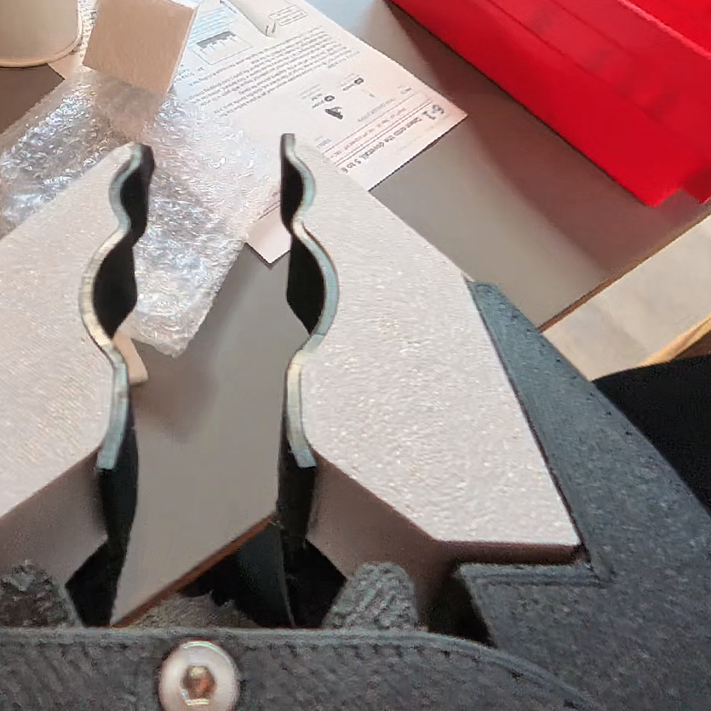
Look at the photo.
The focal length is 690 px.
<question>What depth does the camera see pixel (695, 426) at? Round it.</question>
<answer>Approximately 65 cm.</answer>
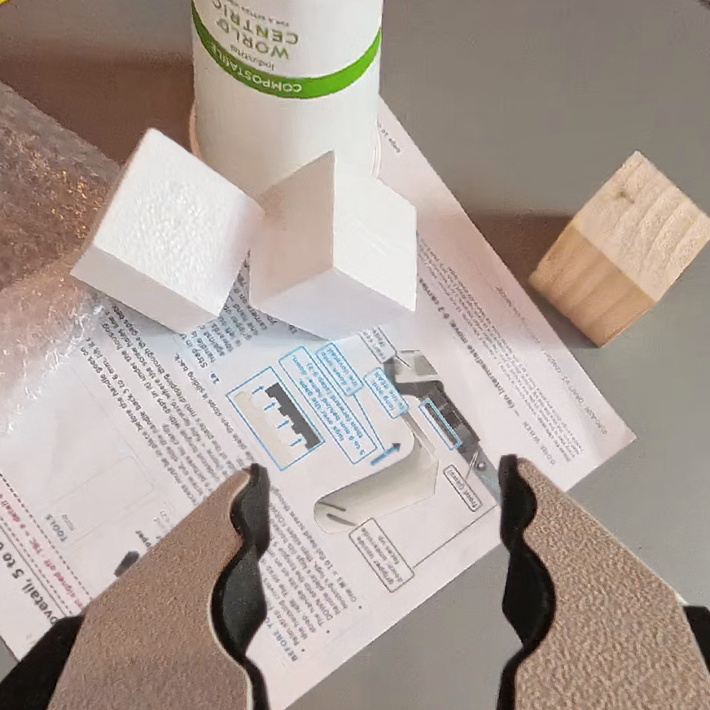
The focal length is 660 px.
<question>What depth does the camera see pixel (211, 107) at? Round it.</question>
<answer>Approximately 30 cm.</answer>
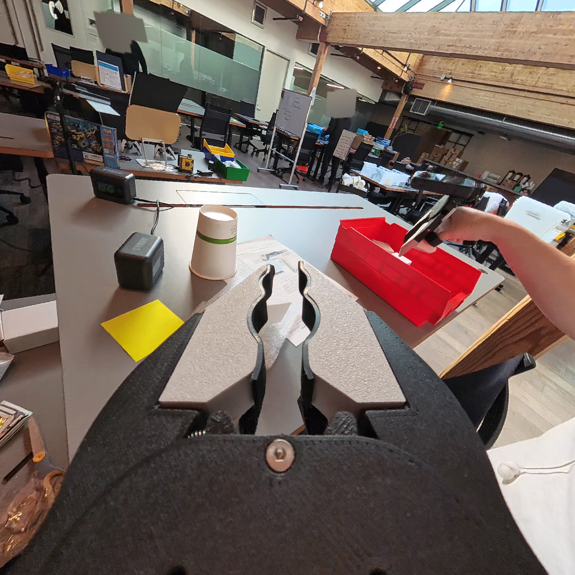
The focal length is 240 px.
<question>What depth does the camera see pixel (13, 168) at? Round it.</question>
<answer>Approximately 132 cm.</answer>
